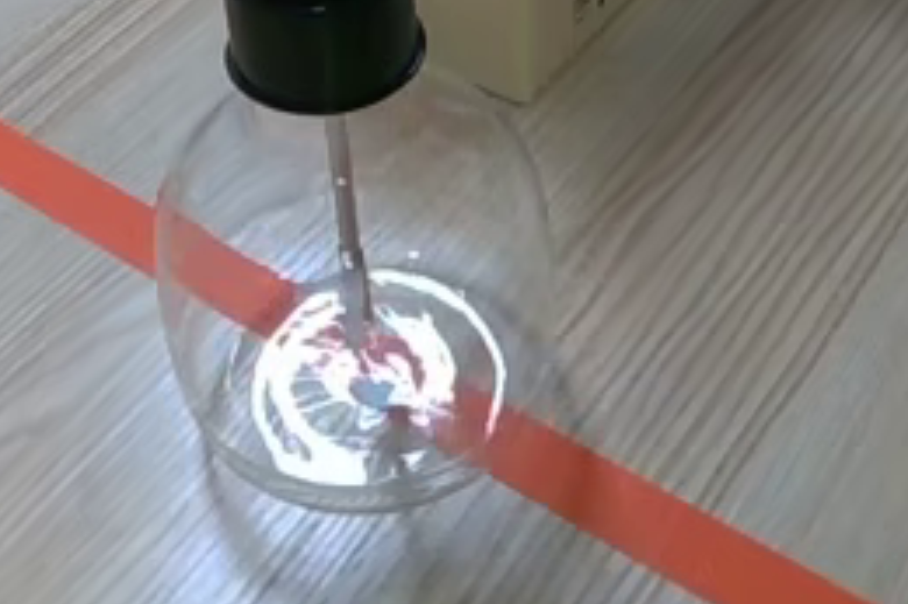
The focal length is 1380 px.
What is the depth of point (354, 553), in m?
0.327
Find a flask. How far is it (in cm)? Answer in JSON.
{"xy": [354, 235], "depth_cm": 27.9}
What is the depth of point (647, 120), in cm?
41.7
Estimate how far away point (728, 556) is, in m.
0.319
